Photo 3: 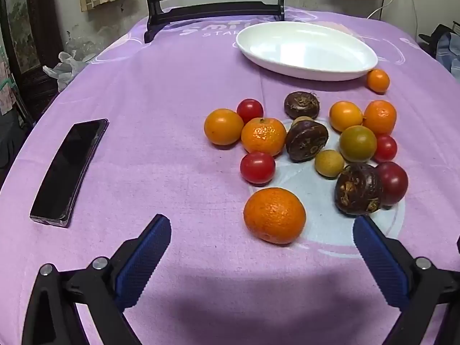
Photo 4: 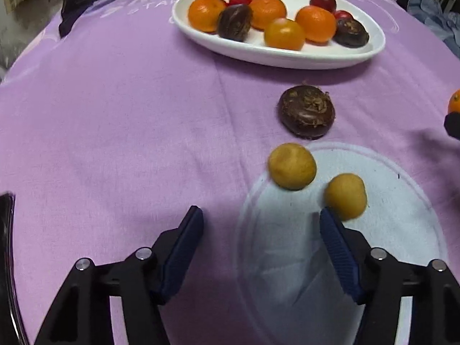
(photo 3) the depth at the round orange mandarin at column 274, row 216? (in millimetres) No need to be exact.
140 mm
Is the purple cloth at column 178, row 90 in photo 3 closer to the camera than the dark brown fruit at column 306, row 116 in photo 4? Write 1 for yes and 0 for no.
0
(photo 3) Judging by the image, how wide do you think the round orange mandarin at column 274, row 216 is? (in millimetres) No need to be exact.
43 mm
